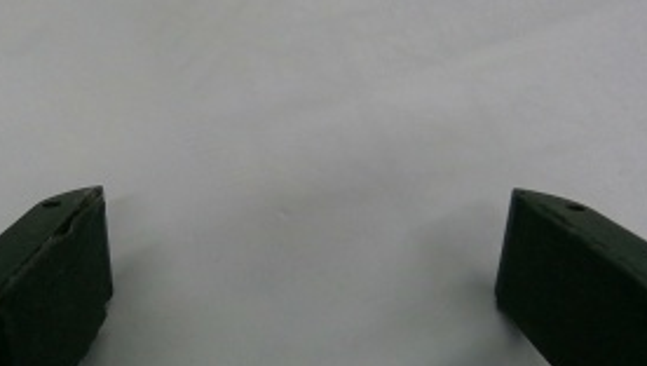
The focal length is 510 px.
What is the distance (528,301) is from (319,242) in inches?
1.66

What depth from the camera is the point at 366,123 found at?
0.129 m

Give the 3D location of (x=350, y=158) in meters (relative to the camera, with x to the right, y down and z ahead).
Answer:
(0.006, -0.006, 0.123)

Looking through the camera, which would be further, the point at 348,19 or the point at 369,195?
the point at 348,19

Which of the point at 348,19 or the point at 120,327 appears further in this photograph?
the point at 348,19

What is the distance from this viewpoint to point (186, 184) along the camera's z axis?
0.115 meters

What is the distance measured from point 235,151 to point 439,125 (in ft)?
0.167

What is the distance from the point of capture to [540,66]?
144 millimetres

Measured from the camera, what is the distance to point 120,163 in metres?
0.116

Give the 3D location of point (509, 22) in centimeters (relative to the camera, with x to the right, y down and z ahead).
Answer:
(5.1, -4.5, 15.1)

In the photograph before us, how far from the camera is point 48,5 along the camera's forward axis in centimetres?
13.8

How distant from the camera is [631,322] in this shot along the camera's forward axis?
0.070 m

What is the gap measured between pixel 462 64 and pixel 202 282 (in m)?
0.089

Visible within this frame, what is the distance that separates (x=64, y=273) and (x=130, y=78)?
0.234ft

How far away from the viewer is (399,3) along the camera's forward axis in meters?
0.150

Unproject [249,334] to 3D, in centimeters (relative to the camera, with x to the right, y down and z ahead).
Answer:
(-1.5, 3.0, 10.1)

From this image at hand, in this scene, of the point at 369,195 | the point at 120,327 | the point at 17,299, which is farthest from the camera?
the point at 369,195

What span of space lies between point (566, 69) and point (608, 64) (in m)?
0.012

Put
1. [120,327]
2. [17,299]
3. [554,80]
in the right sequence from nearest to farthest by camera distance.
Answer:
[17,299] < [120,327] < [554,80]

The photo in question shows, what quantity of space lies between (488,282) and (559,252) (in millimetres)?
33

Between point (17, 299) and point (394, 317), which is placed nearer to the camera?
point (17, 299)

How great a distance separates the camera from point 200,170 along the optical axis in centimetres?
11.7

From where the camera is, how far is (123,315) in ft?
0.326
